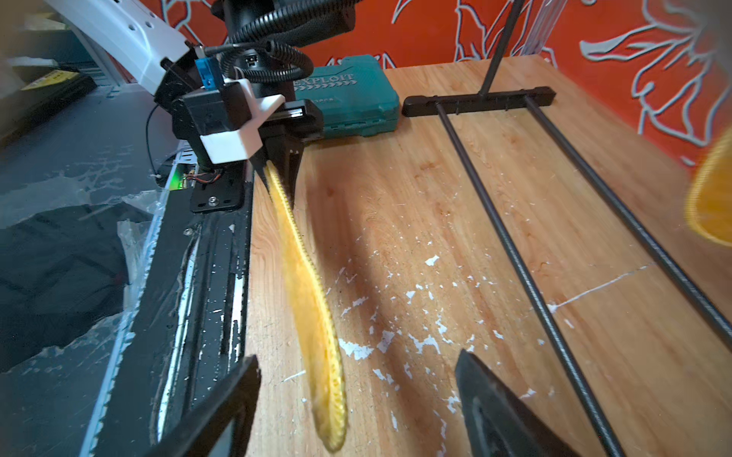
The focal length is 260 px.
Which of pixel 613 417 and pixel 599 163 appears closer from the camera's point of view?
pixel 613 417

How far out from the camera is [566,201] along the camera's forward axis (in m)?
0.39

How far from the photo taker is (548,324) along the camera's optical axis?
281mm

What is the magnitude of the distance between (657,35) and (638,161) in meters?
0.23

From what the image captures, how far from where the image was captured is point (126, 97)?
1.761 feet

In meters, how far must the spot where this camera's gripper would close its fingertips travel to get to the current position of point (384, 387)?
0.19

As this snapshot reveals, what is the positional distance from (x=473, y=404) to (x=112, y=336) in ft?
1.19

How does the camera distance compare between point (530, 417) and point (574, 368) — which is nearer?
point (530, 417)

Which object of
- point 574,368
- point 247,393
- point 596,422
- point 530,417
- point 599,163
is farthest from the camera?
point 599,163

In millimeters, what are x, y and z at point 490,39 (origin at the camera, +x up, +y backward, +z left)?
(454, -678, -351)

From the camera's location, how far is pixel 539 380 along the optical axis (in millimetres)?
256

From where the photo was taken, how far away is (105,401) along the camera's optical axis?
24.2 cm

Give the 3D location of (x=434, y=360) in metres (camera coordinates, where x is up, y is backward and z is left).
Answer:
(-0.133, -0.265, -0.079)

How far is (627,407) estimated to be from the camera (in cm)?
24.4

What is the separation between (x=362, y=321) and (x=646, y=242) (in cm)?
39.0

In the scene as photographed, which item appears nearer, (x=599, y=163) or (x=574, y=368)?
(x=574, y=368)

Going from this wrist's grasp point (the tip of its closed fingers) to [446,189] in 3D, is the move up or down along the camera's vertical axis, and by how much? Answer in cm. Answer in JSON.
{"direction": "up", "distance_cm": 10.0}

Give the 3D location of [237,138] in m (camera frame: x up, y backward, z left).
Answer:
(0.056, -0.183, 0.086)

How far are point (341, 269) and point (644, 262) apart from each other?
0.39 metres

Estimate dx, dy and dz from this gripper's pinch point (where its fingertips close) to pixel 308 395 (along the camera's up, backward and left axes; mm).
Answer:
(-105, -152, 49)

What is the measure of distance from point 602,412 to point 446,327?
0.14 meters

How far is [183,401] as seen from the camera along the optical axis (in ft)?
0.80

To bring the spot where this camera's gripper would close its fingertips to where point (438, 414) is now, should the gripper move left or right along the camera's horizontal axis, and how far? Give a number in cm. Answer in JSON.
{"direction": "right", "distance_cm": 7.5}

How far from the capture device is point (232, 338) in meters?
0.28

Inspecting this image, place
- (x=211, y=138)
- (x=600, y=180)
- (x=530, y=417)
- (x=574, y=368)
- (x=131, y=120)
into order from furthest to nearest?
(x=131, y=120), (x=600, y=180), (x=574, y=368), (x=211, y=138), (x=530, y=417)

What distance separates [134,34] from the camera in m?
0.27

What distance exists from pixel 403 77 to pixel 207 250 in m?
0.53
